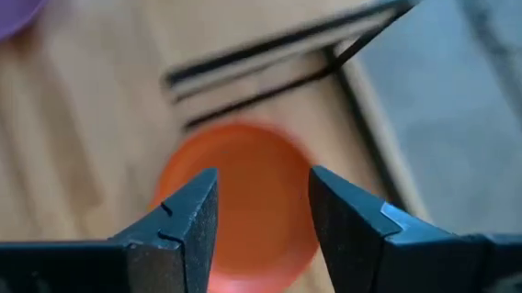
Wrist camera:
The arm brings its fingertips to the orange plate at pixel x=241, y=203 by translating the gripper 0.6 centimeters left, 15.5 centimeters down and 20.9 centimeters forward.
